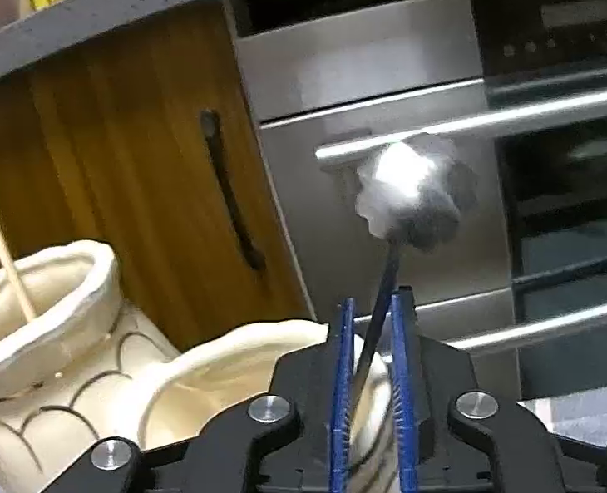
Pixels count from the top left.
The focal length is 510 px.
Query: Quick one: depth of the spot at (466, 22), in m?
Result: About 0.375m from the camera.
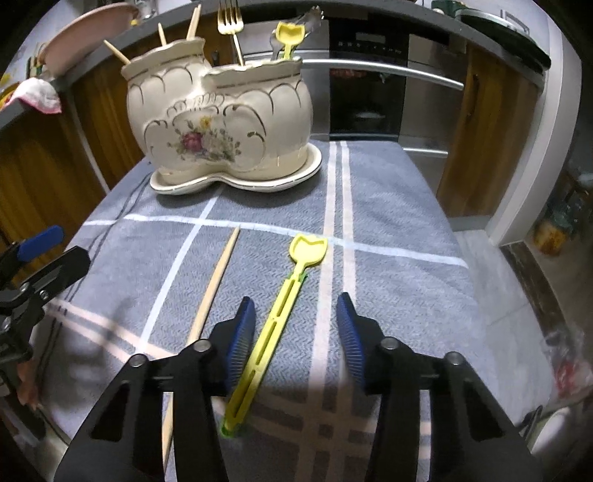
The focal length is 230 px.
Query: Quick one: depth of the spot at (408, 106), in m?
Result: About 0.450m from the camera.
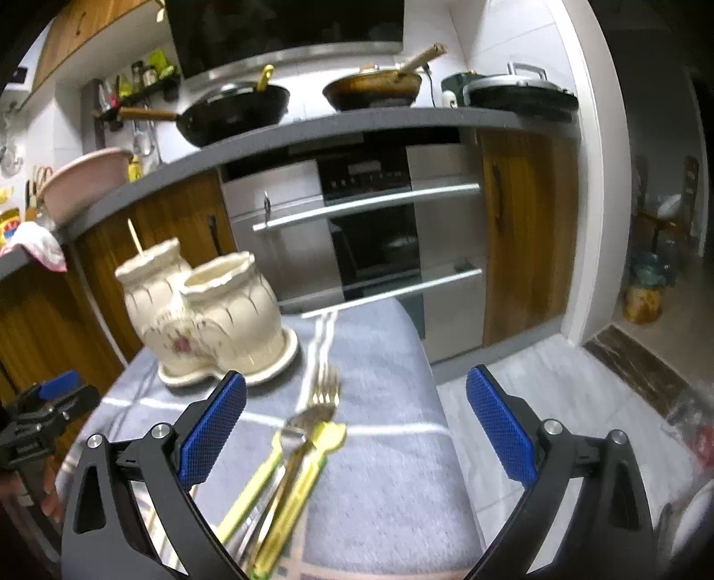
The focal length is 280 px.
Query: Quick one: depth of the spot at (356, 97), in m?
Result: About 0.651m from the camera.
